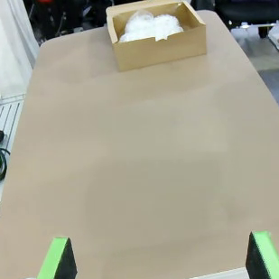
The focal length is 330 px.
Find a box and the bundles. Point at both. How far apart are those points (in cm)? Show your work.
Box: pixel (160, 50), depth ≈ 81.6 cm
Bundles: pixel (151, 26), depth ≈ 83.8 cm
Difference across the image ≈ 8.0 cm
Depth difference = 83.8 - 81.6 = 2.2 cm
Straight-line distance = √(difference across the image² + depth difference²) = √(8.0² + 2.2²) = 8.3 cm
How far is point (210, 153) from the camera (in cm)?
61.2
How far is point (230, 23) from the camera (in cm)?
233.4
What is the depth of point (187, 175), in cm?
58.2
